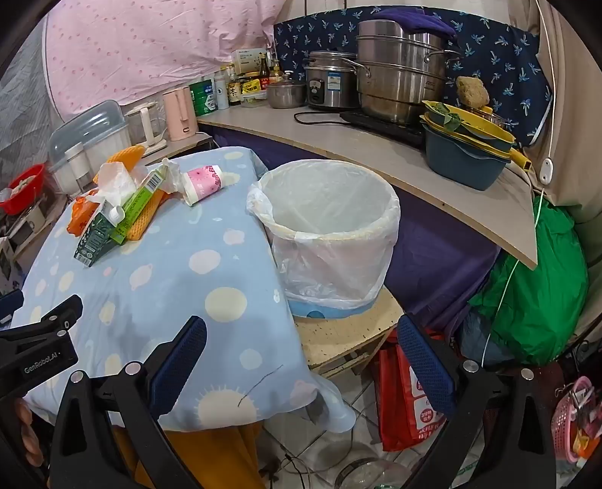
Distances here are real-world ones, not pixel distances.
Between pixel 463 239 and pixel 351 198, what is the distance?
0.915 feet

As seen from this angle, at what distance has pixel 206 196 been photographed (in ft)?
1.452

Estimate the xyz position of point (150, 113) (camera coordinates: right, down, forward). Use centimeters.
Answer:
(-61.9, -54.3, 70.9)

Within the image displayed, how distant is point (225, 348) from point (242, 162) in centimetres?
46.5

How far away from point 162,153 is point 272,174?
2.109 feet

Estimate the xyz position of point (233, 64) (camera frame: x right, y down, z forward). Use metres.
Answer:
(-0.390, -1.039, 1.020)

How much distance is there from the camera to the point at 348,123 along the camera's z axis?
0.682 meters

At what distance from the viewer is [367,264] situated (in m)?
0.339

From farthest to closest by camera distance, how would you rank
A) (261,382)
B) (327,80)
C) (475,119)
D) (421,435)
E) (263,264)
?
(327,80)
(421,435)
(475,119)
(263,264)
(261,382)

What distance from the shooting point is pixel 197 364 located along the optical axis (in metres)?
0.213

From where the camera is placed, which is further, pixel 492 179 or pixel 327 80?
pixel 327 80

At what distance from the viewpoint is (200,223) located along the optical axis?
38.2cm

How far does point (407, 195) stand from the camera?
487mm

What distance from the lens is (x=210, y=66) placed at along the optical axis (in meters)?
0.949

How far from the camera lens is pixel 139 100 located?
77.5 cm

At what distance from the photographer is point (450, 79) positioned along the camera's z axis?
0.589 metres

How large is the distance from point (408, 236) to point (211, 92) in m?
1.103

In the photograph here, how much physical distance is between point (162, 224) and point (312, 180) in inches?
12.69

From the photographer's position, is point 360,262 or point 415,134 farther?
point 415,134

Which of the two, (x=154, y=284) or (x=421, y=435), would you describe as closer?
(x=154, y=284)

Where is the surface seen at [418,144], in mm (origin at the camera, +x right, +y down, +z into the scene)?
(325, -281, 556)

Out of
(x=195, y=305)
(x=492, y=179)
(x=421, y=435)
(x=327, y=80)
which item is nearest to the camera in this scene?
(x=195, y=305)

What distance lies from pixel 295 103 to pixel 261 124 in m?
0.291
